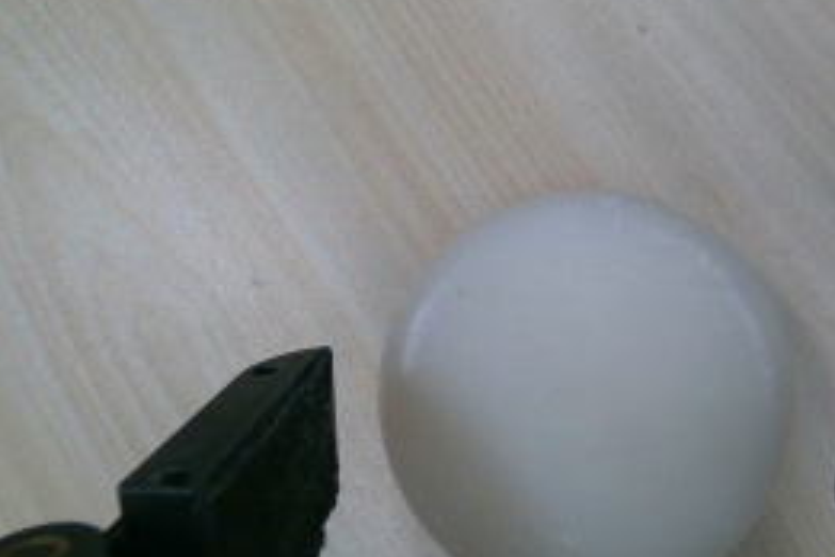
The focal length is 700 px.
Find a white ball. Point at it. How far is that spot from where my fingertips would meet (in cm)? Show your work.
Where the fingertips would meet: at (575, 376), depth ≈ 11.2 cm
White ball: at (583, 366), depth ≈ 10.4 cm
Forward = object depth - fingertip depth = 10.4 - 11.2 = -0.8 cm
Right of the fingertips ≈ 0.1 cm
Down from the fingertips ≈ -0.2 cm
Straight-line distance = sqrt(forward^2 + right^2 + down^2) = sqrt((-0.8)^2 + 0.1^2 + (-0.2)^2) = 0.8 cm
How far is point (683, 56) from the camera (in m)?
0.140
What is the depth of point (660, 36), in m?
0.140
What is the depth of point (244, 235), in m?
0.143
